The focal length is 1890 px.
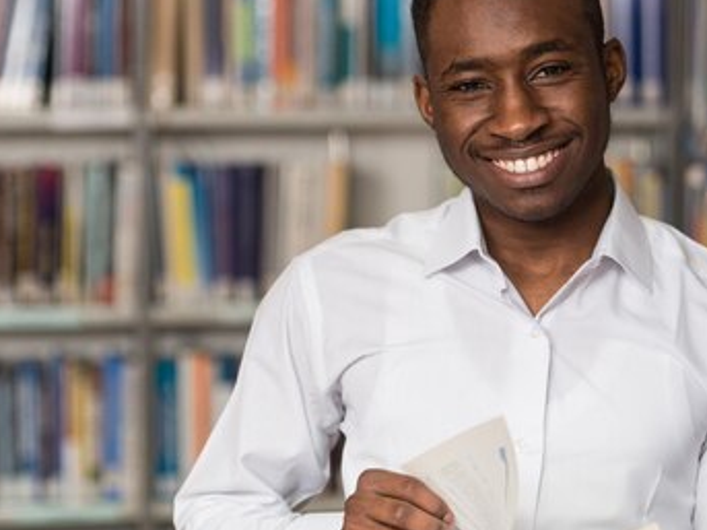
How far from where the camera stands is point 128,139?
3786 millimetres

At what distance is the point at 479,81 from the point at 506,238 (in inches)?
6.6

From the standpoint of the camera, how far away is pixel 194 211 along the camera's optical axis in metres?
3.61

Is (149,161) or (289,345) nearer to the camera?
(289,345)

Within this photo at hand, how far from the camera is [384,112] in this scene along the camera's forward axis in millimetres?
3622

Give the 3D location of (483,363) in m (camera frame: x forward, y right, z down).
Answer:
(1.82, 0.13, 0.10)

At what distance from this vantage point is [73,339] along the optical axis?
12.6 feet

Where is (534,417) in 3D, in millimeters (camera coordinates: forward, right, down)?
(1778, 171, 144)

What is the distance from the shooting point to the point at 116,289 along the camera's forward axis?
3.62 m

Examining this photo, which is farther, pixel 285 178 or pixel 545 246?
pixel 285 178

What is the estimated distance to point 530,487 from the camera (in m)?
1.77

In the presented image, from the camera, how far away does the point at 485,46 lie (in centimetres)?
177

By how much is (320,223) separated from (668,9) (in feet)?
2.58

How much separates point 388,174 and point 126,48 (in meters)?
0.62

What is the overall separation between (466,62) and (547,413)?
339 mm

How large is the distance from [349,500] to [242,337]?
2.17 metres

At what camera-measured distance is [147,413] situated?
143 inches

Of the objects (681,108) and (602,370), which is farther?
(681,108)

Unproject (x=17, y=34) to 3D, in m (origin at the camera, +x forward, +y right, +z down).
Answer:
(3.57, -0.63, -0.43)

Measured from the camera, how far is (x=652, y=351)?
70.7 inches

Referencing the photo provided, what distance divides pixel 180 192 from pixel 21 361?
0.45m
